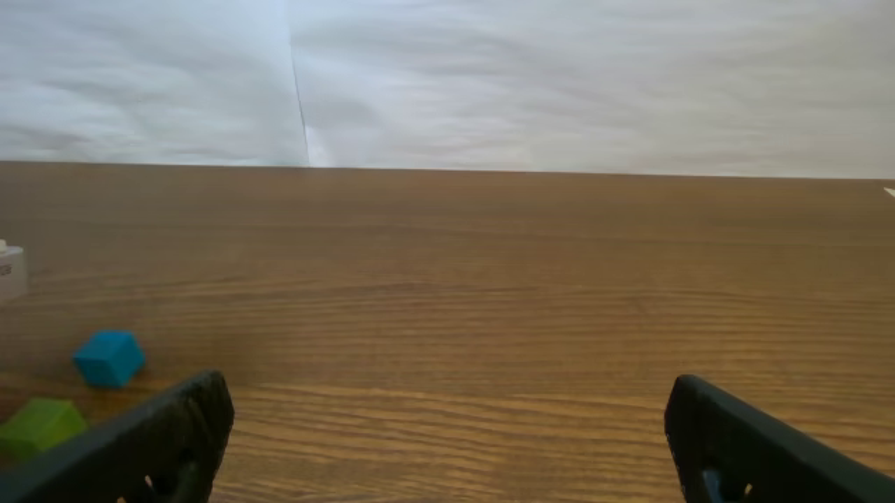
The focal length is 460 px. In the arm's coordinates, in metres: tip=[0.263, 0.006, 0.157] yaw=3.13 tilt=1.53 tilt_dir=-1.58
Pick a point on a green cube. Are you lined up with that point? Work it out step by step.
Green cube: at (41, 422)
Going straight down, the gripper lands: below the picture
Error right in the picture ≈ -0.232 m
Error up in the picture ≈ 0.098 m
Picture right, in the arm's axes = (cos(yaw), sin(yaw)) = (cos(3.13), sin(3.13)) = (-1.000, 0.012)
Picture up, in the arm's axes = (-sin(yaw), cos(yaw)) = (-0.012, -1.000)
Move = error right × picture right + error up × picture up = -0.232 × (-1.000, 0.012) + 0.098 × (-0.012, -1.000) = (0.231, -0.101) m
New position = tip + move = (0.263, 0.006) + (0.231, -0.101) = (0.494, -0.095) m
Length of the move = √(0.231² + (-0.101)²) = 0.252 m
Lined up (within 0.02 m)? 0.252 ≥ 0.02, so no
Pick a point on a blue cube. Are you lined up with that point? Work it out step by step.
Blue cube: at (108, 355)
Going straight down, the gripper lands: below the picture
Error right in the picture ≈ -0.232 m
Error up in the picture ≈ 0.155 m
Picture right, in the arm's axes = (cos(yaw), sin(yaw)) = (cos(3.13), sin(3.13)) = (-1.000, 0.012)
Picture up, in the arm's axes = (-sin(yaw), cos(yaw)) = (-0.012, -1.000)
Move = error right × picture right + error up × picture up = -0.232 × (-1.000, 0.012) + 0.155 × (-0.012, -1.000) = (0.230, -0.158) m
New position = tip + move = (0.263, 0.006) + (0.230, -0.158) = (0.493, -0.152) m
Length of the move = √(0.230² + (-0.158)²) = 0.279 m
Lined up (within 0.02 m)? 0.279 ≥ 0.02, so no
